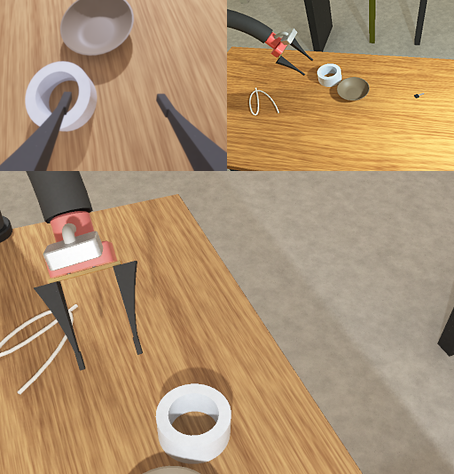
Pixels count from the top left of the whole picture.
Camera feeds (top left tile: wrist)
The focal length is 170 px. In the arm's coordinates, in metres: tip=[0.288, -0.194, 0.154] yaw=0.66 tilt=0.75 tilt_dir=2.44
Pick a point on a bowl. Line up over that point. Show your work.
Bowl: at (96, 23)
Where the gripper would land if lowered straight down: (125, 117)
Offset right in the picture ≈ -0.054 m
Offset up in the picture ≈ 0.195 m
Picture right, in the arm's axes = (cos(yaw), sin(yaw)) = (cos(0.66), sin(0.66)) = (0.790, 0.613)
Picture up, in the arm's axes = (-sin(yaw), cos(yaw)) = (-0.613, 0.790)
Move = offset right · picture right + offset up · picture up = -0.054 · (0.790, 0.613) + 0.195 · (-0.613, 0.790) = (-0.162, 0.121) m
New position = tip + move = (0.288, -0.194) + (-0.162, 0.121) = (0.126, -0.073) m
Length of the move = √((-0.162)² + 0.121²) = 0.202 m
Lined up before moving (within 0.02 m)? 0.202 ≥ 0.02, so no
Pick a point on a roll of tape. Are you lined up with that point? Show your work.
Roll of tape: at (47, 85)
Where the gripper would land if lowered straight down: (125, 117)
Offset right in the picture ≈ -0.137 m
Offset up in the picture ≈ 0.055 m
Picture right, in the arm's axes = (cos(yaw), sin(yaw)) = (cos(0.66), sin(0.66)) = (0.790, 0.613)
Picture up, in the arm's axes = (-sin(yaw), cos(yaw)) = (-0.613, 0.790)
Move = offset right · picture right + offset up · picture up = -0.137 · (0.790, 0.613) + 0.055 · (-0.613, 0.790) = (-0.142, -0.041) m
New position = tip + move = (0.288, -0.194) + (-0.142, -0.041) = (0.146, -0.235) m
Length of the move = √((-0.142)² + (-0.041)²) = 0.148 m
Lined up (within 0.02 m)? 0.148 ≥ 0.02, so no
